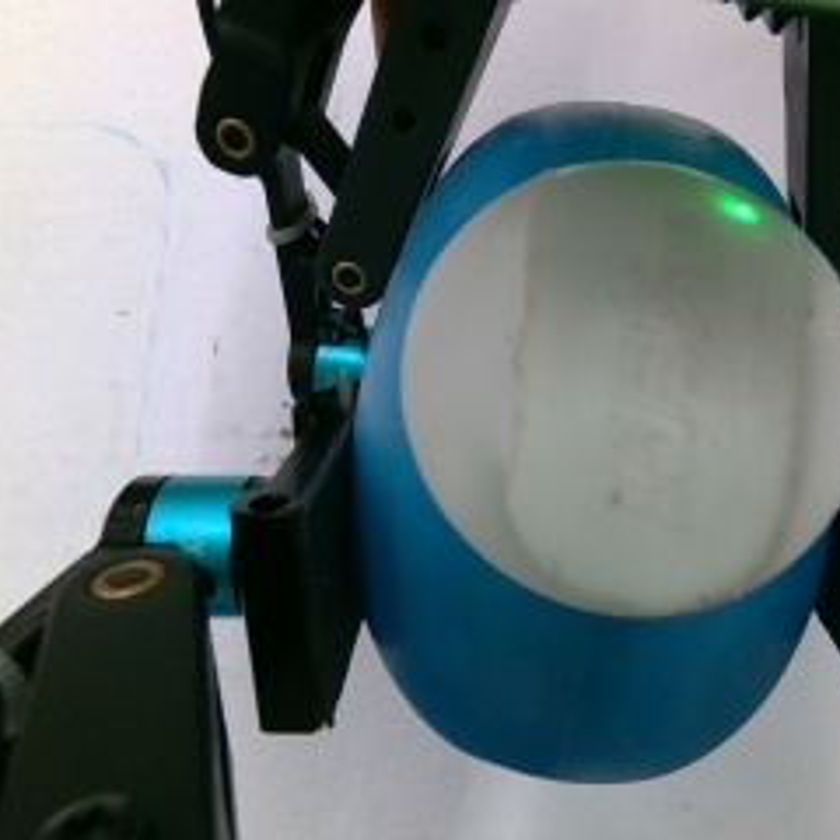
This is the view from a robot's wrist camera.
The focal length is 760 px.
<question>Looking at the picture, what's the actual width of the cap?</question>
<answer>5.2 centimetres</answer>
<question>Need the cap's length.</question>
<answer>8.0 centimetres</answer>
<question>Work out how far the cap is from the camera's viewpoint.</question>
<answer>6.7 centimetres</answer>
